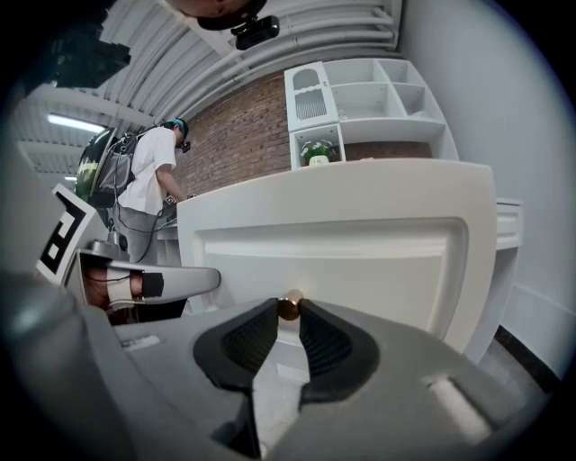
the spot at x=213, y=122 camera range (cm) ... 132.7
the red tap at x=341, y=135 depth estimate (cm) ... red tap not visible
panel pixel ... x=360, y=252
the spot at x=326, y=240 observed depth (cm) ... 10.7
